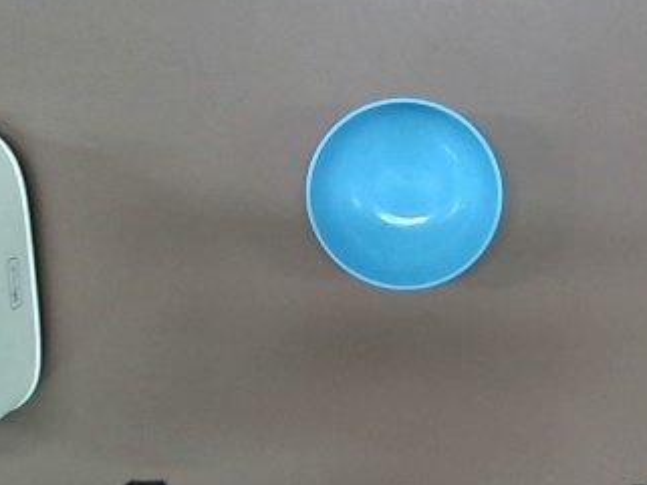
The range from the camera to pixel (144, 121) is 60.8 centimetres.
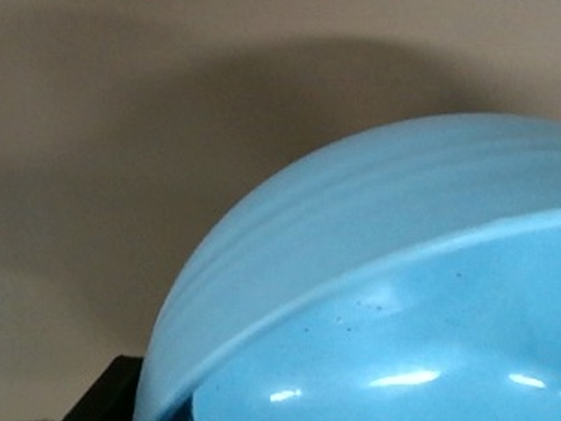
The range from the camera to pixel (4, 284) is 20.9 centimetres.
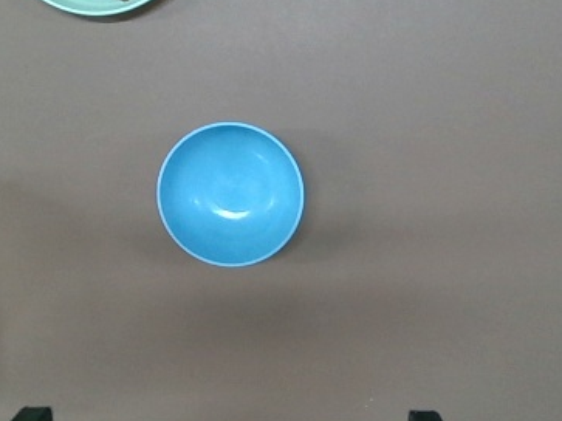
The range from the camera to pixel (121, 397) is 65.5 centimetres.
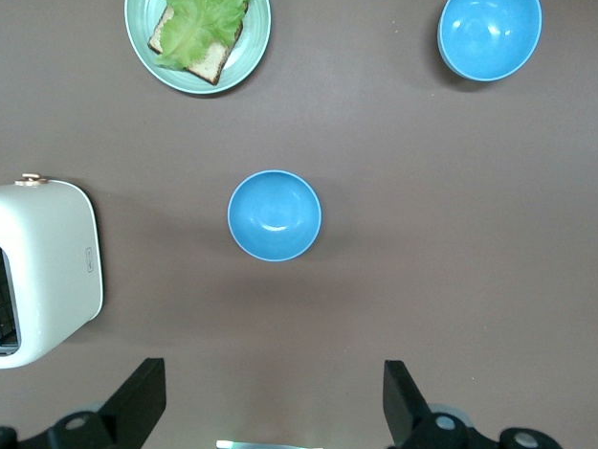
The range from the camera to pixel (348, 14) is 53.0 centimetres.
